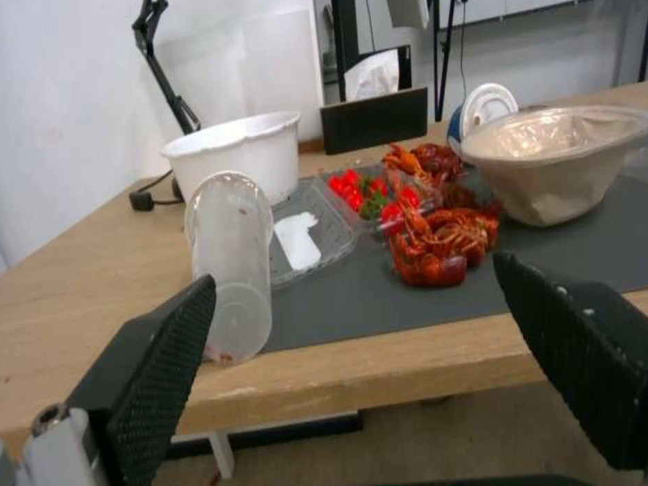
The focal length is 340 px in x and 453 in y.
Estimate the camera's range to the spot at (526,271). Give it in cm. 10.3 cm
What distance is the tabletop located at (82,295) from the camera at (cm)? 40.4 cm
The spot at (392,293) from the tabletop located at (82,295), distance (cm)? 36.7 cm
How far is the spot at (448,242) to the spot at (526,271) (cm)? 20.9 cm
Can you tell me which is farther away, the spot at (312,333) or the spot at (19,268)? the spot at (19,268)
